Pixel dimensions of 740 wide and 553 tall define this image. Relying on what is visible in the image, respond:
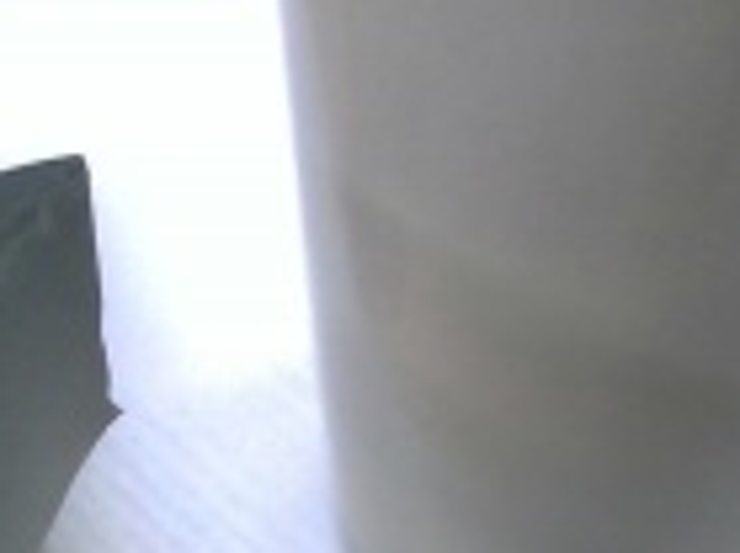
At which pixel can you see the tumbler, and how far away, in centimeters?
(620, 45), 9.3 centimeters

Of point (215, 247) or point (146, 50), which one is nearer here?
point (215, 247)

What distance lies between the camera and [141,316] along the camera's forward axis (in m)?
0.21

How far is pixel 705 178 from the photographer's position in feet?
0.33

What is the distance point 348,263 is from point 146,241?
0.338ft

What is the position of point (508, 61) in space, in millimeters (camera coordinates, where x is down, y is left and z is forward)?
(-19, -12, 98)

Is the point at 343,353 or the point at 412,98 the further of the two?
the point at 343,353

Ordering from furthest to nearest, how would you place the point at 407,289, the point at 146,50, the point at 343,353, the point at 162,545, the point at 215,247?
the point at 146,50, the point at 215,247, the point at 162,545, the point at 343,353, the point at 407,289

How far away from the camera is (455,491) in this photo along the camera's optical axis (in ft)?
0.46

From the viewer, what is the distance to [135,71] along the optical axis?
271 mm

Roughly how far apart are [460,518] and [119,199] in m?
0.12

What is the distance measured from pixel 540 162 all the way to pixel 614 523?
5.1 centimetres

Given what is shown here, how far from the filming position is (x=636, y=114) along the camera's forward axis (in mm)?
97

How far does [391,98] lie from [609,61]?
2.3 centimetres

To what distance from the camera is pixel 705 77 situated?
9.4 cm

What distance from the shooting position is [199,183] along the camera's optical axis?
24.0cm

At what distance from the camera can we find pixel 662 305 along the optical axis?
111 mm

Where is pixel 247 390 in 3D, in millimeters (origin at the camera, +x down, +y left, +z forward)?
(19, 20, 198)

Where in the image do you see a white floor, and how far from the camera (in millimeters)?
[2,71], 273 millimeters
